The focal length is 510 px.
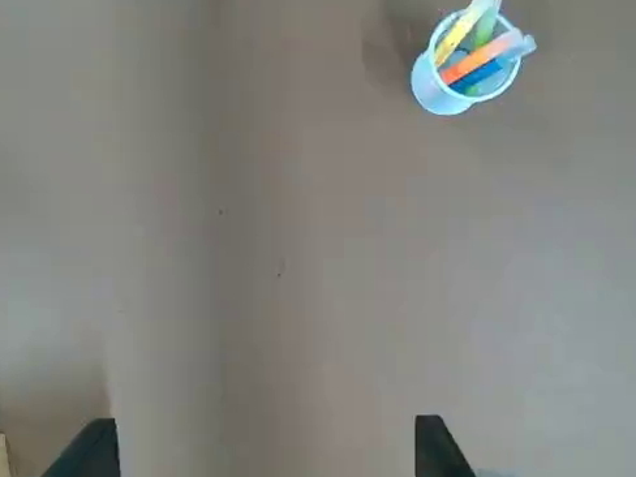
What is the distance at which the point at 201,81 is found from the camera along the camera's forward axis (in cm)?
58.3

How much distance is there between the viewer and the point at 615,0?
1.940 ft

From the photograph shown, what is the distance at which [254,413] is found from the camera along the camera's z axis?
1.992 feet

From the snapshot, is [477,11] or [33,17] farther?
[33,17]

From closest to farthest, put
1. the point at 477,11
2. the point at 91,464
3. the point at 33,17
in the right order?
the point at 91,464, the point at 477,11, the point at 33,17

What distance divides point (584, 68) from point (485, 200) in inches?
7.45

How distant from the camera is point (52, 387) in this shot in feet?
1.964

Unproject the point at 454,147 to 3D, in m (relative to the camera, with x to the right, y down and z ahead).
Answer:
(0.159, -0.106, 0.596)

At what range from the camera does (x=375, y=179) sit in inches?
23.44

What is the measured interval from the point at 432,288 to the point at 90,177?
425 mm

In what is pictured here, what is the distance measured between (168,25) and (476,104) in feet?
1.209

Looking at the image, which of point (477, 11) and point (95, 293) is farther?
point (95, 293)

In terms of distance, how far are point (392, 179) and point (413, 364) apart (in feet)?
0.731

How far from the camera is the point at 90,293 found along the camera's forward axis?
59.3 cm

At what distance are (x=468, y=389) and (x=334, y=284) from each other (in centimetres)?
20.6

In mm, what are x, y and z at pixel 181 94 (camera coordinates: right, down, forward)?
(-159, -168, 583)

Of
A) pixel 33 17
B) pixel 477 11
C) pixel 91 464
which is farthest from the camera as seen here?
pixel 33 17

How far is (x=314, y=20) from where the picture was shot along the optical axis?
0.583 meters

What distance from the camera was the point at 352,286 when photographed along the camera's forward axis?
0.602 meters

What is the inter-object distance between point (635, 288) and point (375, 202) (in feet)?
1.074

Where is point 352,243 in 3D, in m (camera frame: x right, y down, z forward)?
(0.040, 0.005, 0.599)

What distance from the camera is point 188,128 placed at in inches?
23.05
